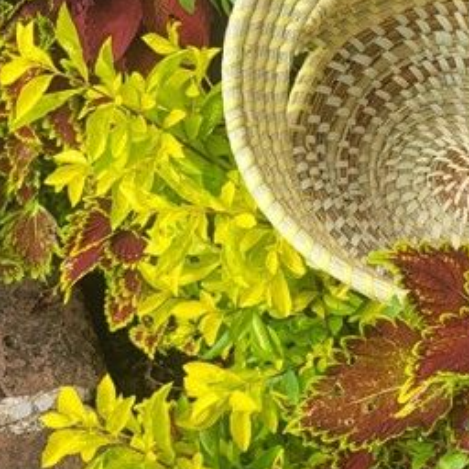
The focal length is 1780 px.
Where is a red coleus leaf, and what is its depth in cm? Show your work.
Position in the image: (370, 389)
Endpoints: (328, 435), (418, 334)
Span in the image = √((418 - 328)² + (435 - 334)²) = 135 px
Real span ≈ 7.1 cm
Depth = focal length × real span / span in the image = 1780 × 7.1 / 135 = 93.6 cm
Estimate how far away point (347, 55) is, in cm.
117.7
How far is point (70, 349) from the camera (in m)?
1.249
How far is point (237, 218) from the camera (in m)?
1.049
